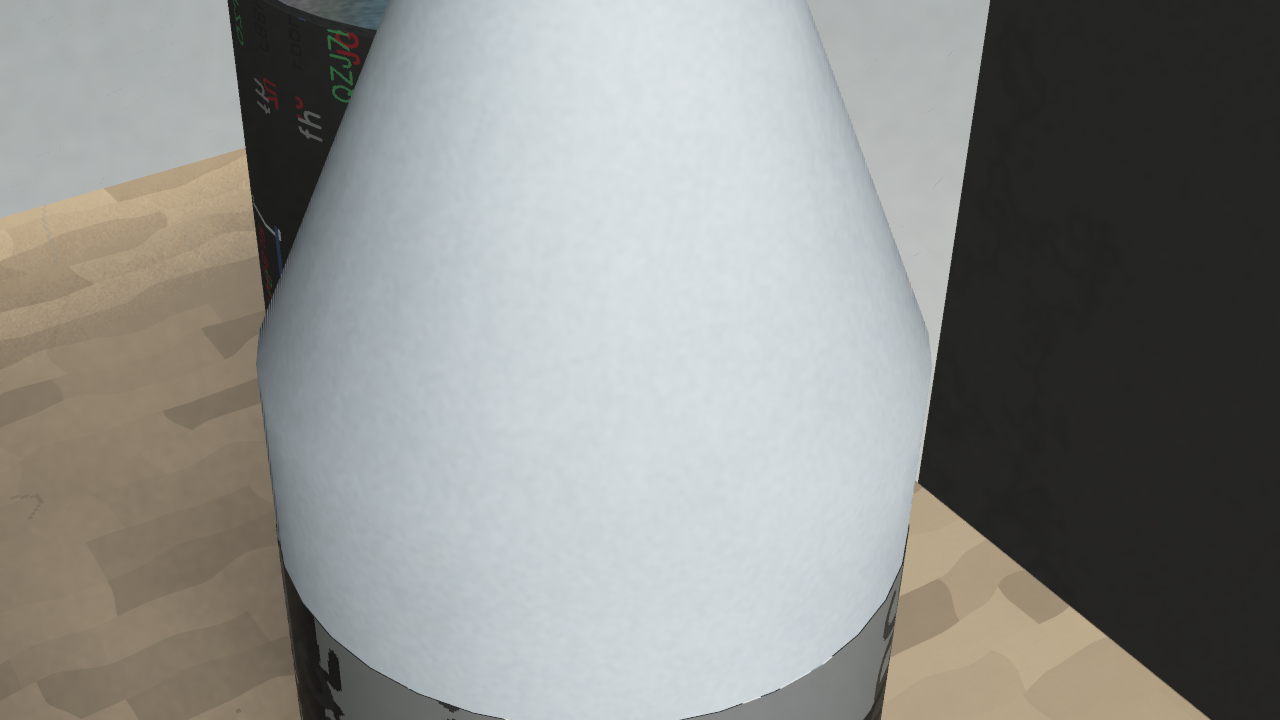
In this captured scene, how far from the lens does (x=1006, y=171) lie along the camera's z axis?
22.83 inches

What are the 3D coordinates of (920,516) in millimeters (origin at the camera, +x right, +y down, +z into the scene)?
(50, 28, 316)

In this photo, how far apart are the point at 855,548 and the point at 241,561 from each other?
186 millimetres

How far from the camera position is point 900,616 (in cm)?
29.6

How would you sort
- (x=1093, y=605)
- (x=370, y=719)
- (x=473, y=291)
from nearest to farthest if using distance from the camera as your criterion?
(x=473, y=291)
(x=370, y=719)
(x=1093, y=605)

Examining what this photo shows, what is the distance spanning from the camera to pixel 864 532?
0.14 metres

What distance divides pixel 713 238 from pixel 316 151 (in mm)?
105

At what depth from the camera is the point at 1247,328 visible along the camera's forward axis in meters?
0.52

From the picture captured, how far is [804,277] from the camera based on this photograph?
12.8cm

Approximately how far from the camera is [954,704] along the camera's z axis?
0.28 metres

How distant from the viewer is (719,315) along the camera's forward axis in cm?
12.4

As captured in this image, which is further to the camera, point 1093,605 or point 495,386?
point 1093,605

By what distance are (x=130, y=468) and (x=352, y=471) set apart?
204 mm

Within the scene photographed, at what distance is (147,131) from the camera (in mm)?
1882

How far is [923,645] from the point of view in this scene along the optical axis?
291 mm

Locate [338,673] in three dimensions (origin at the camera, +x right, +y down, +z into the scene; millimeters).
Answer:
(-24, 25, 146)

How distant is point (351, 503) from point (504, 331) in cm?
1.9

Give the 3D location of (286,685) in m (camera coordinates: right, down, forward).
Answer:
(-0.055, 0.051, 0.281)

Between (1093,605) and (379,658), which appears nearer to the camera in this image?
(379,658)

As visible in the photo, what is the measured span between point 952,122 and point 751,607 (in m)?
1.86

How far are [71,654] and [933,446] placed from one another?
42.6 cm

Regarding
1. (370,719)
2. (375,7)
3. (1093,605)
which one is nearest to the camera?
(370,719)
